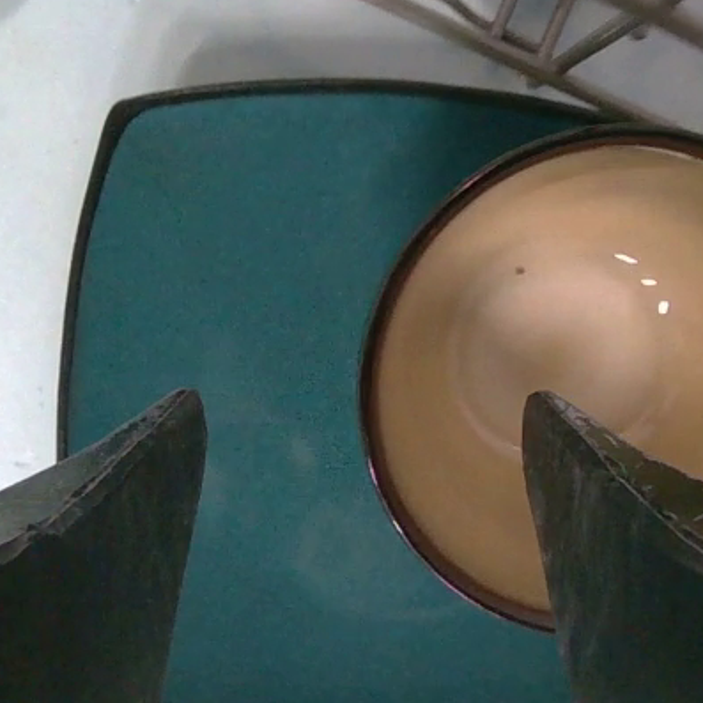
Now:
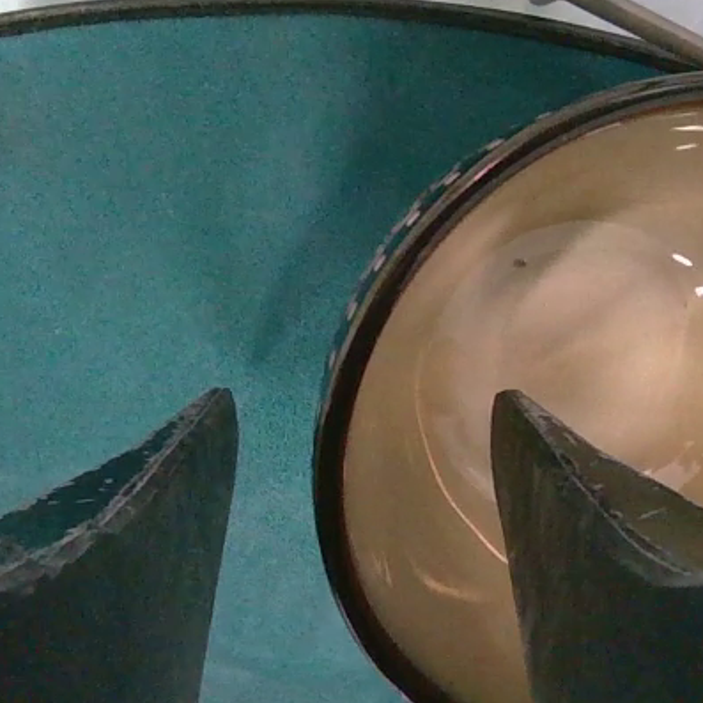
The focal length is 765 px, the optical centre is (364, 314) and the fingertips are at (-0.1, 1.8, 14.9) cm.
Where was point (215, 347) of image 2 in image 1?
[290, 327]
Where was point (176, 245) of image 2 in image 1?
[269, 252]
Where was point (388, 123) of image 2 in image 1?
[424, 169]
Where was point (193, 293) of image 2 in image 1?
[279, 286]
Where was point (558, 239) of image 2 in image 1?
[549, 254]
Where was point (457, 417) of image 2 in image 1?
[471, 385]
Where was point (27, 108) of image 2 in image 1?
[178, 155]
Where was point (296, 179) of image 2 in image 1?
[358, 208]
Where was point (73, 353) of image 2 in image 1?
[191, 328]
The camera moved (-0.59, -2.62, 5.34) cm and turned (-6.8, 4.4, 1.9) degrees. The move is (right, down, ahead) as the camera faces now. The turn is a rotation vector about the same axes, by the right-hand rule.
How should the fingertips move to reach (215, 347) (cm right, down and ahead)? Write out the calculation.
Same point in image 1: (290, 327)
Lens distortion: small
Corrected for the turn = (290, 327) rotated by (6.8, -4.4, -1.9) degrees = (229, 239)
Disparity in y = 239 - 347 = -108 px
Pixels from centre = 239 - 314 = -75 px
Depth = (focal length * move down - pixels from centre * move ahead) / disparity = (765 * (-2.62) - (-75) * 5.34) / (-108) = (-2004.3 - (-400.5)) / (-108) = -1603.8 / (-108) = 14.8 cm
Right of the camera = (x - centre x) * depth / focal length = (215 - 364) * 14.8 / 765 = -2.9 cm
Down from the camera = (y - centre y) * depth / focal length = (347 - 314) * 14.8 / 765 = 0.6 cm
From the fingertips = (right, down, depth) - fingertips = (-2.9, 0.6, 14.8) - (-0.1, 1.8, 14.9) = (-2.8, -1.2, -0.1) cm
Is that point where the fingertips would close? maybe
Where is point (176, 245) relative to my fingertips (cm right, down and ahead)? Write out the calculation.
Same point in image 1: (269, 252)
Lens distortion: small
Corrected for the turn = (269, 252) rotated by (6.8, -4.4, -1.9) degrees = (203, 162)
Disparity in y = 162 - 245 = -83 px
Pixels from centre = 162 - 314 = -152 px
Depth = (focal length * move down - pixels from centre * move ahead) / disparity = (765 * (-2.62) - (-152) * 5.34) / (-83) = (-2004.3 - (-811.68)) / (-83) = -1192.62 / (-83) = 14.4 cm
Right of the camera = (x - centre x) * depth / focal length = (176 - 364) * 14.4 / 765 = -3.5 cm
Down from the camera = (y - centre y) * depth / focal length = (245 - 314) * 14.4 / 765 = -1.3 cm
From the fingertips = (right, down, depth) - fingertips = (-3.5, -1.3, 14.4) - (-0.1, 1.8, 14.9) = (-3.4, -3.1, -0.5) cm
Is that point where the fingertips would close? no
